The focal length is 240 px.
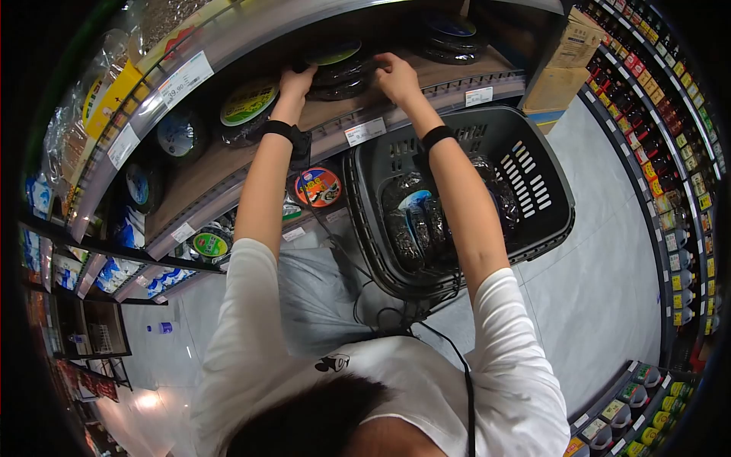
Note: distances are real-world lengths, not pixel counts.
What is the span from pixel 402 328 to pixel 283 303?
10.10 inches

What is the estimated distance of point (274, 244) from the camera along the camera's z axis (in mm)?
279

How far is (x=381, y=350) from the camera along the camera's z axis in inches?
13.02

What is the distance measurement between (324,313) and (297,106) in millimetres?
388

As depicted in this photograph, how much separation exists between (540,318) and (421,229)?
65.8cm

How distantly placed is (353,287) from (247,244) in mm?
539

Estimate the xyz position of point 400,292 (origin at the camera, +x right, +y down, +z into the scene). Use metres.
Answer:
(0.049, 0.112, 0.430)

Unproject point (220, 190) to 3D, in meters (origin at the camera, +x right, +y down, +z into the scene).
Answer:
(-0.345, -0.094, 0.438)

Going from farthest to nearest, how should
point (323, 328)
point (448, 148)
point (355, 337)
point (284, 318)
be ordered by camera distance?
point (355, 337), point (323, 328), point (284, 318), point (448, 148)

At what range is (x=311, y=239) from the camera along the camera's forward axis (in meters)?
0.915

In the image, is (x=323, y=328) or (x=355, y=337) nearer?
(x=323, y=328)

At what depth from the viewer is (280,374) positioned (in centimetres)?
18.8

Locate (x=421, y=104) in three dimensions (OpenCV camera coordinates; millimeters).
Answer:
(66, -183, 294)

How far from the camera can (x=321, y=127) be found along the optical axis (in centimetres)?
41.2

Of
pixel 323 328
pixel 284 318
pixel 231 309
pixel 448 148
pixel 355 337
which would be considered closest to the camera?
pixel 231 309

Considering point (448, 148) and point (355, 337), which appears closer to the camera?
point (448, 148)

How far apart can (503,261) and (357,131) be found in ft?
1.167

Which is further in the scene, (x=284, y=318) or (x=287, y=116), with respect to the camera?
(x=284, y=318)

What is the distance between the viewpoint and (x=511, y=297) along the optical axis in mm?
211

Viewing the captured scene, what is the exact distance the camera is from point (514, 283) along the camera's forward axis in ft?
0.729

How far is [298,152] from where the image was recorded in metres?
0.348

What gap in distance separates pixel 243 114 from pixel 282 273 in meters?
0.348

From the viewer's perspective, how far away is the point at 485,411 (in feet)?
0.486
